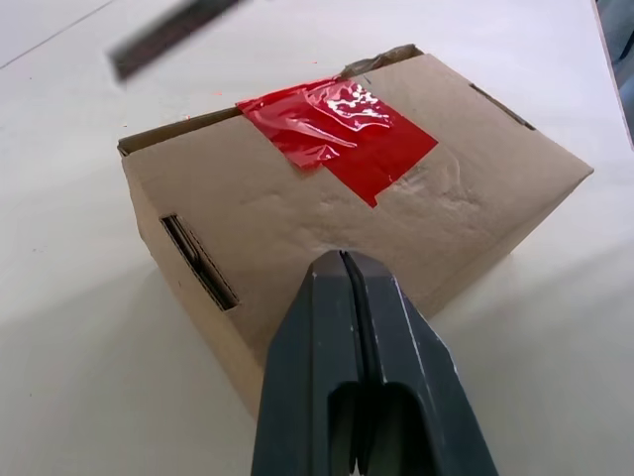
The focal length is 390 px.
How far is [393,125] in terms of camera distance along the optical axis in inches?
5.50

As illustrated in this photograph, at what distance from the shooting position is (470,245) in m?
0.115

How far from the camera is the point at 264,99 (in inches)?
5.36

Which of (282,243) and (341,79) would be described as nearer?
(282,243)

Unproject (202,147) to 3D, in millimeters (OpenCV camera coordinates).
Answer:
(-35, -28, 118)

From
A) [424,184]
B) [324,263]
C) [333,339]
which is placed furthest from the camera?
[424,184]

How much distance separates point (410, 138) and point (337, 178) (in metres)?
0.036

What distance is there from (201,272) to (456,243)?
7.2 centimetres

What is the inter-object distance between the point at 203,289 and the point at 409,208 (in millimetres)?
64

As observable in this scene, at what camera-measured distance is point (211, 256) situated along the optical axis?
0.099 m

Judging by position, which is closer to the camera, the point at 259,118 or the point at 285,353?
the point at 285,353

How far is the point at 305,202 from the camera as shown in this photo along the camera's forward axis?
0.113 meters

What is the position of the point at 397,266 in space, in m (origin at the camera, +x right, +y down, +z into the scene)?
(0.022, 0.007, 0.107)

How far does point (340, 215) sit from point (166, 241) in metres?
0.049

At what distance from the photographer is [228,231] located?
10.4cm

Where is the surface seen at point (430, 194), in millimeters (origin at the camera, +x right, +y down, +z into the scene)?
(36, -14, 124)

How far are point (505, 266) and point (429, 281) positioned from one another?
4.05 inches

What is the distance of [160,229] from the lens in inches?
4.15

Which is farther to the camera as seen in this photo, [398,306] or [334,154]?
[334,154]

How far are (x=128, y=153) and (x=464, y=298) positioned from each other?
0.146 metres

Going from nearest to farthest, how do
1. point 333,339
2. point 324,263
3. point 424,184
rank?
point 333,339, point 324,263, point 424,184

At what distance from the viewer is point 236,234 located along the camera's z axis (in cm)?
10.4

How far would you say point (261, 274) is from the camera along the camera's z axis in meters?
0.097
